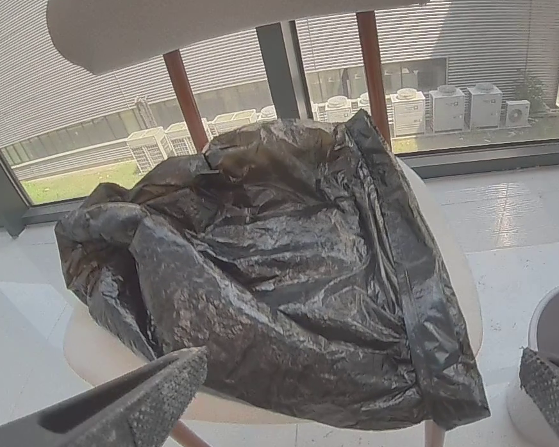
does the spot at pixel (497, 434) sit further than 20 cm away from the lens Yes.
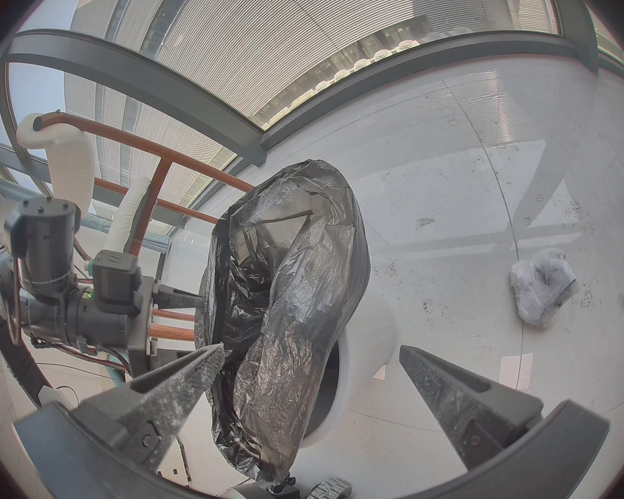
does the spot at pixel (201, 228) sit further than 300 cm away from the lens No.
